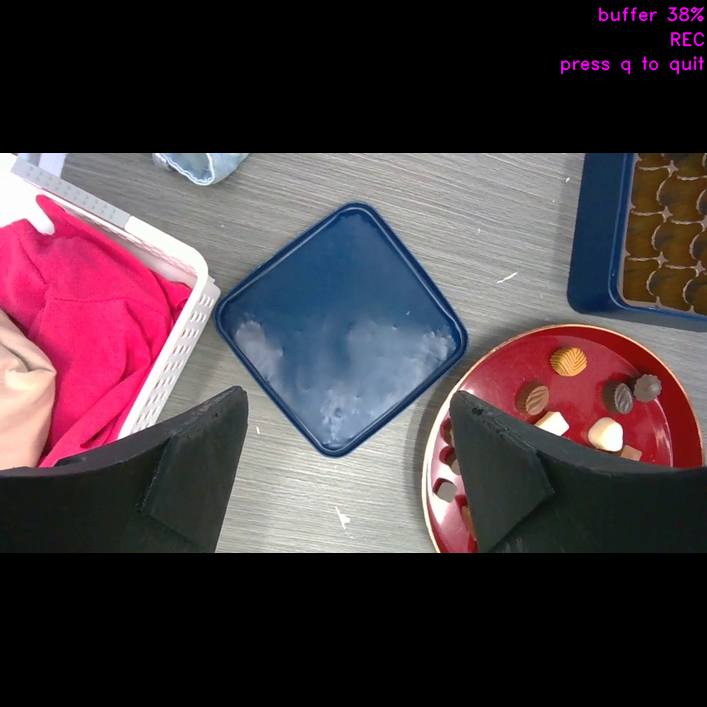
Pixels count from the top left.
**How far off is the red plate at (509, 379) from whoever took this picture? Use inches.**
14.5 inches

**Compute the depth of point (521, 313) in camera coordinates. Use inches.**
14.6 inches

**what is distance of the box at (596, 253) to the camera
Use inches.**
13.5 inches

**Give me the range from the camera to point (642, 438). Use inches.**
15.2 inches

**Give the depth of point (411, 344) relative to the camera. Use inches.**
14.0 inches

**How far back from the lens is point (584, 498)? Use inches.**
2.5 inches

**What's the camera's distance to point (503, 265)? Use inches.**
14.5 inches

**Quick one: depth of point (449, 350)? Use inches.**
14.2 inches

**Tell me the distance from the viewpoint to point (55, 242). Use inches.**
10.6 inches

